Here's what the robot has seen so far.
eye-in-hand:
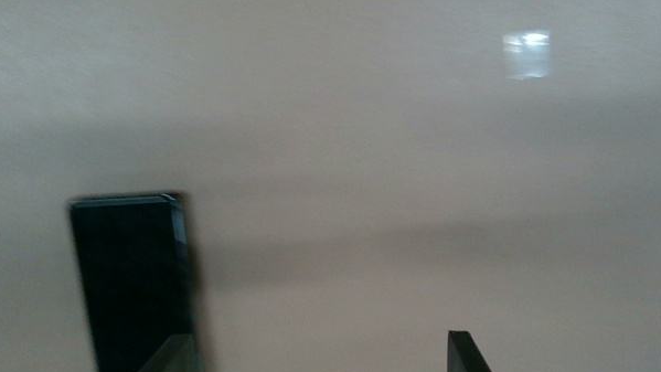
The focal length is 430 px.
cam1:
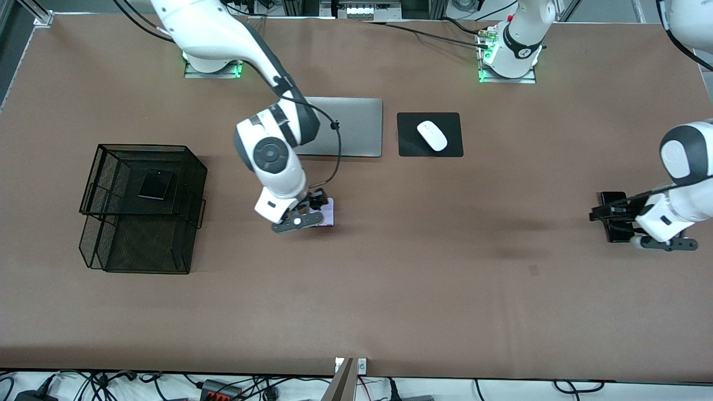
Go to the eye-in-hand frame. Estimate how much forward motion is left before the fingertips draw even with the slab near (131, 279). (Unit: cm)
Approx. 12.4 centimeters
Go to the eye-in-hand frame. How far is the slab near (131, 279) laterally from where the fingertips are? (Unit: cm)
13.9 centimeters left
